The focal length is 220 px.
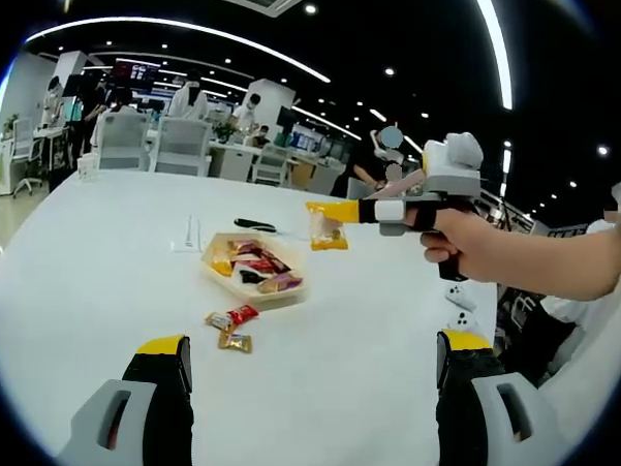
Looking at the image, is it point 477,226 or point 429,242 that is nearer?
point 477,226

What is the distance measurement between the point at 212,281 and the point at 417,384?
0.385 meters

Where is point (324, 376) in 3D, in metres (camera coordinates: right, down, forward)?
(0.019, 0.190, 0.245)

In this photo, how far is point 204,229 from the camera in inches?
19.17

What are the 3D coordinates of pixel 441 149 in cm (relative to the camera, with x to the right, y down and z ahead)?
(14.6, -9.3, 19.9)

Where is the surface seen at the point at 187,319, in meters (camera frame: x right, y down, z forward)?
(-0.169, 0.119, 0.250)

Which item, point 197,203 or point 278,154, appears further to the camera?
point 278,154

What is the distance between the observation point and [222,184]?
878 millimetres

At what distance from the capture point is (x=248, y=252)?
1.492 feet

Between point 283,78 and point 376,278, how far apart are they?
581.5 centimetres

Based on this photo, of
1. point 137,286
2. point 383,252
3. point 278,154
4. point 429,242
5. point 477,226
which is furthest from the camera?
point 278,154

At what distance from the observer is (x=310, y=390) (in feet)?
0.718

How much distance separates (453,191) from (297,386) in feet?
0.934

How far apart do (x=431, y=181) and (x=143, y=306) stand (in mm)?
397

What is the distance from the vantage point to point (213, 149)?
262.5cm

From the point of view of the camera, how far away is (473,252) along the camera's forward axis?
0.175 m

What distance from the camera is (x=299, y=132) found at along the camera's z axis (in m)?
5.241

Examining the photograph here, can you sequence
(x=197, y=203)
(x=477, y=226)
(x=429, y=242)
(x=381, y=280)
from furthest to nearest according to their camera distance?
(x=197, y=203) > (x=381, y=280) > (x=429, y=242) > (x=477, y=226)

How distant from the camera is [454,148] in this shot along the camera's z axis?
0.181 m

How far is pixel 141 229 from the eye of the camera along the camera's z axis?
0.377 meters

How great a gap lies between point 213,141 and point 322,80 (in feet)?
8.144

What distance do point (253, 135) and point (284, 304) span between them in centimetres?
411.9

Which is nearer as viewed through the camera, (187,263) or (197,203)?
(187,263)
